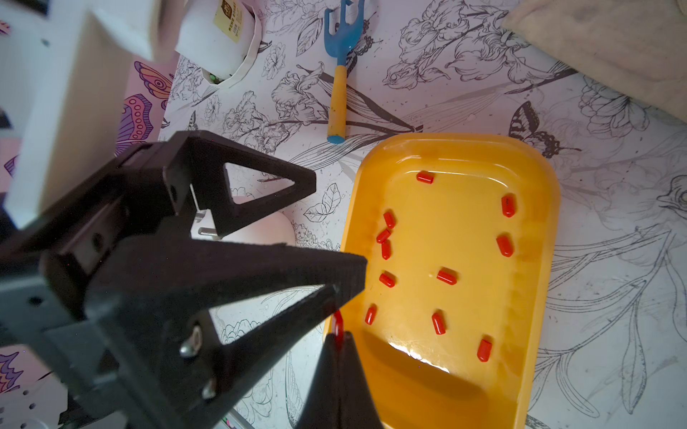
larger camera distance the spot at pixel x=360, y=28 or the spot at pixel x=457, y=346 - The spot at pixel x=360, y=28
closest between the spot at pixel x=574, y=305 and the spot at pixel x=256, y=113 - The spot at pixel x=574, y=305
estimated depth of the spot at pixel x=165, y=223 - 0.107 metres
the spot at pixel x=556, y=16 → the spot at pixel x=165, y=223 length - 0.374 metres
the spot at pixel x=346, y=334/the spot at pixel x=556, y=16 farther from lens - The spot at pixel x=556, y=16
